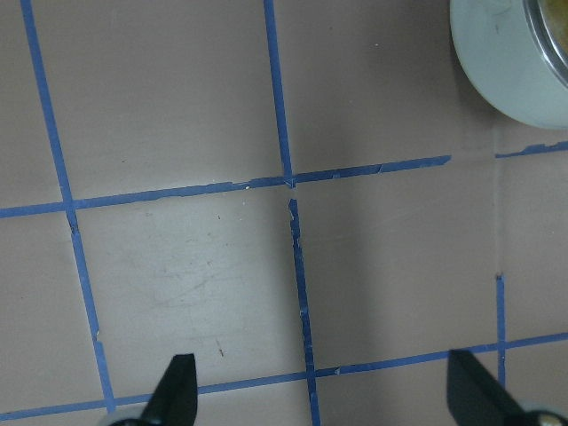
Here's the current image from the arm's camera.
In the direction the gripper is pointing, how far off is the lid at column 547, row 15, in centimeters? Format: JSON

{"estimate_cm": 18}

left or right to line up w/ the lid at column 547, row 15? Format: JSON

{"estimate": "right"}

